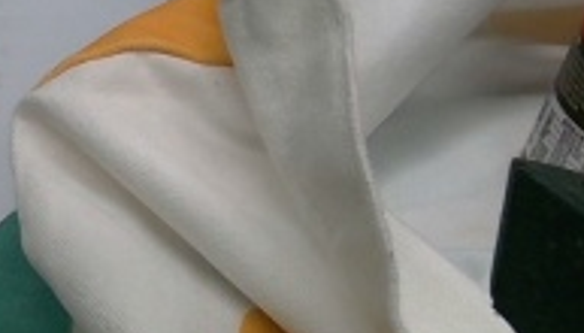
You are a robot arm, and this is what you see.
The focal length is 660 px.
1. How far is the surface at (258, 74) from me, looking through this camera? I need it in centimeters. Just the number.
16.3
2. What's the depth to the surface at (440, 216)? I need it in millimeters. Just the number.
229
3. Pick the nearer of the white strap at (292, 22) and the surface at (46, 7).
white strap at (292, 22)
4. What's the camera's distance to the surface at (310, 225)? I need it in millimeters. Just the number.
155
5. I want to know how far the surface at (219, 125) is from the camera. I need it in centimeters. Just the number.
17.7
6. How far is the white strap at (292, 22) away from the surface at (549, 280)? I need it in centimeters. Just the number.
9.0
